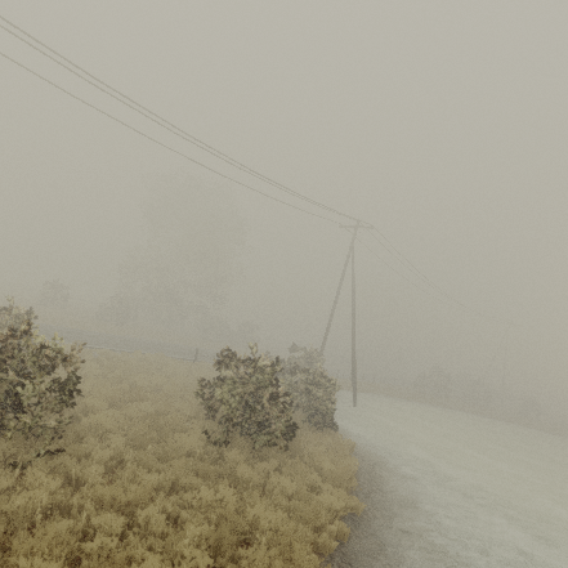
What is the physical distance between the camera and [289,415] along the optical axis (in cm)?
1151

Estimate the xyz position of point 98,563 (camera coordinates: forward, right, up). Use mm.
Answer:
(4953, -2442, -3681)

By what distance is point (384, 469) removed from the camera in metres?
14.0

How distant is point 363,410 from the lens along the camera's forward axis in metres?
26.9

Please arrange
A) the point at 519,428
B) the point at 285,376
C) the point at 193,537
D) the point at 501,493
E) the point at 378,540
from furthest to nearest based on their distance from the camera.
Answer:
the point at 519,428 > the point at 285,376 > the point at 501,493 > the point at 378,540 > the point at 193,537

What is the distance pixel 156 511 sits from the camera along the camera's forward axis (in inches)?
242

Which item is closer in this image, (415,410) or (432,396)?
(415,410)

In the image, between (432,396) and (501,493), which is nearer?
(501,493)

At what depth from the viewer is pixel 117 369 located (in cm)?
1700

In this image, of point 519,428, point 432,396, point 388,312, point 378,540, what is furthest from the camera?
point 388,312

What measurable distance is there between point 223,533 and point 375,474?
8319mm

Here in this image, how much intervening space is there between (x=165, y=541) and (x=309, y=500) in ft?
12.4

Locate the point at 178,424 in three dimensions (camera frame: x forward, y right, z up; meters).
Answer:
(11.03, -2.98, -3.95)

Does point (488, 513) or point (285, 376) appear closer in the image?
point (488, 513)

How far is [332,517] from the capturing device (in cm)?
851

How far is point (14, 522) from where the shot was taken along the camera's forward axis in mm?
5231

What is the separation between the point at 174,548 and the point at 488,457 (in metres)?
21.3

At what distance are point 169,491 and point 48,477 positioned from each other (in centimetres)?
246

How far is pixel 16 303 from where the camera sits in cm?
3305

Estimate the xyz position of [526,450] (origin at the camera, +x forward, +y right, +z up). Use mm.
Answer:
(28452, 15837, -11146)
